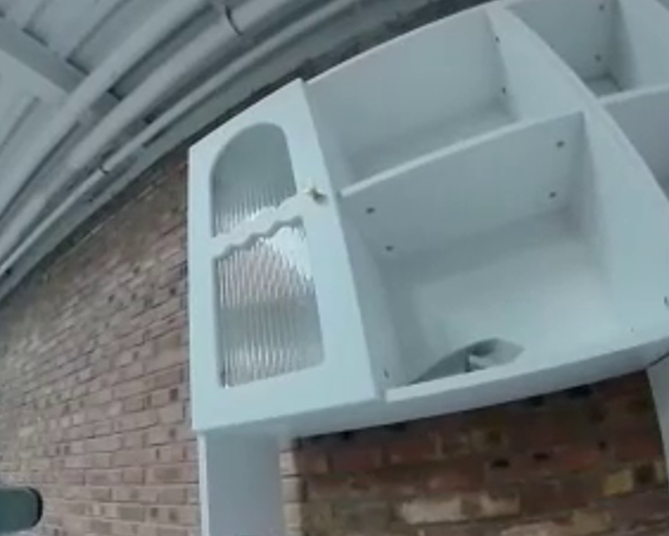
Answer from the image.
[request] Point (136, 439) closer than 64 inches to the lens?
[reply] yes
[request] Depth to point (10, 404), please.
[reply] 51.2 inches
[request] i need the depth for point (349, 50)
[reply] 48.9 inches
